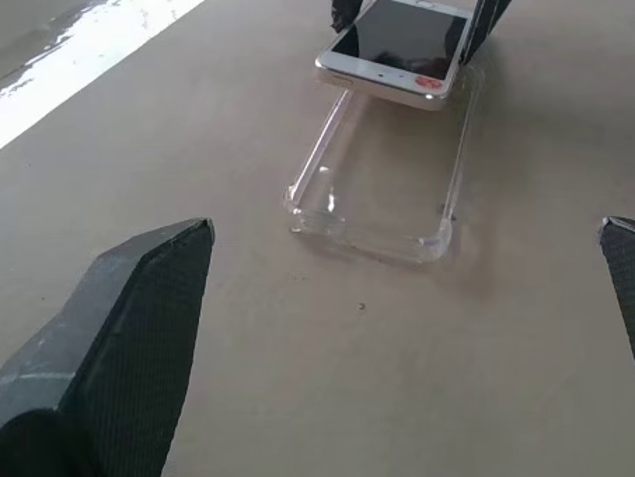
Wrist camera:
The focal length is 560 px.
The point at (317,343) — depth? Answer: 6.5 inches
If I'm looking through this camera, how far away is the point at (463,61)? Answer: 9.3 inches
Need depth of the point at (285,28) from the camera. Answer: 11.2 inches
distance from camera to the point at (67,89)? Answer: 9.8 inches
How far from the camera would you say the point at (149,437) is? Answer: 2.9 inches
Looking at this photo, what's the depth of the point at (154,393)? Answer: 3.0 inches
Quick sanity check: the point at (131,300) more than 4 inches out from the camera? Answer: no
